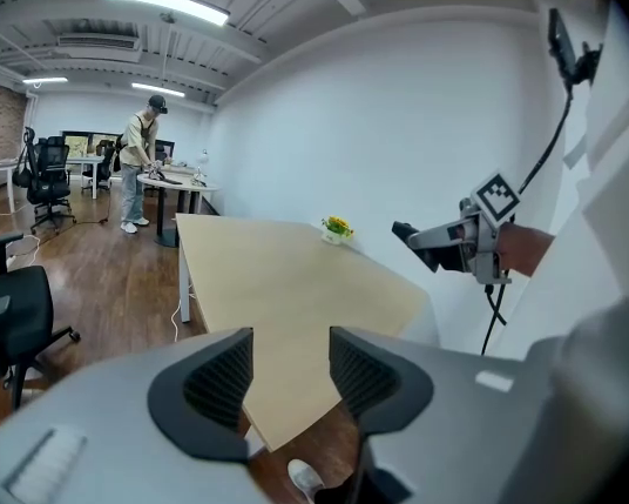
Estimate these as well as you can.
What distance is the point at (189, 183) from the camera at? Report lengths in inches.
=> 62.2 in
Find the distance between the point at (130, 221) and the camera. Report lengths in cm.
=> 175.1 cm
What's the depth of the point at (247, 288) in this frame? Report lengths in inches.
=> 18.1 in
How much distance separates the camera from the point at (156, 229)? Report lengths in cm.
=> 193.8 cm
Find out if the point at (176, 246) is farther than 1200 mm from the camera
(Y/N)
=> Y
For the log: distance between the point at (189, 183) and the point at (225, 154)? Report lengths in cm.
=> 175.9 cm
